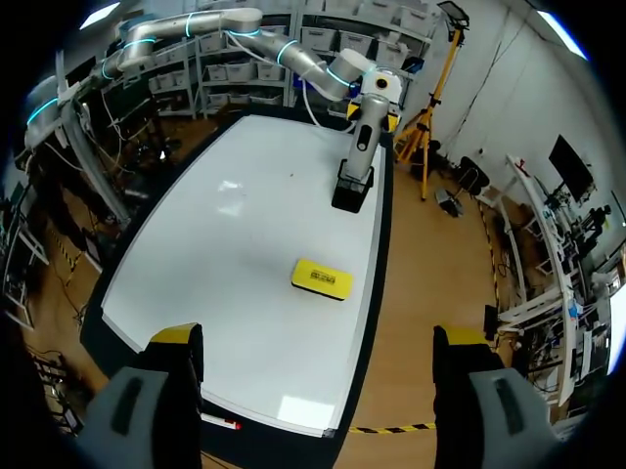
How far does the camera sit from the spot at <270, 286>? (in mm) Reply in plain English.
The camera sees the spot at <270, 286> at a depth of 379 millimeters.
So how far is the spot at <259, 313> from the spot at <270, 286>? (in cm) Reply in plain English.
The distance of the spot at <259, 313> from the spot at <270, 286> is about 5.6 centimeters.
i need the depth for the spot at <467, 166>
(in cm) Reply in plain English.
The range from the camera to the spot at <467, 166> is 128.7 centimeters.
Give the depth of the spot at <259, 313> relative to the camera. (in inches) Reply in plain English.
The range from the camera to the spot at <259, 313> is 13.8 inches.
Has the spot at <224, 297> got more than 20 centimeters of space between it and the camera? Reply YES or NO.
YES.
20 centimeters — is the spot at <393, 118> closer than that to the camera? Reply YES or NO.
NO.
